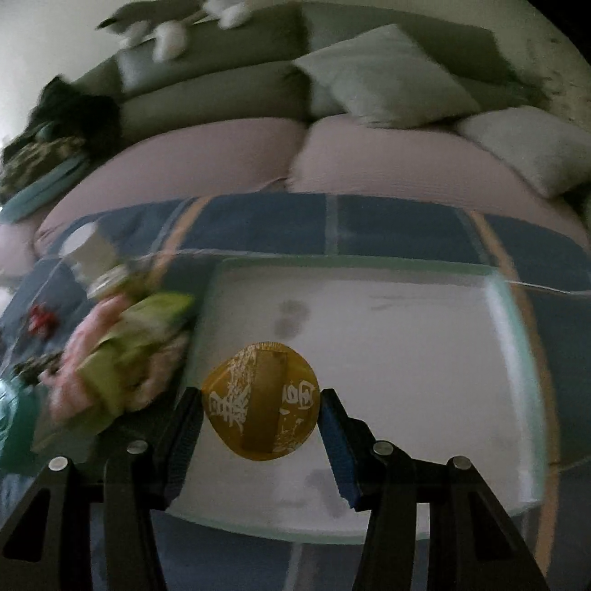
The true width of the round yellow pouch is 47 millimeters.
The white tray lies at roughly 202 millimeters from the camera.
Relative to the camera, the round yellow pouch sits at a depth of 105 millimeters.
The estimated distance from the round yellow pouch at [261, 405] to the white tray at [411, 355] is 158 millimeters.
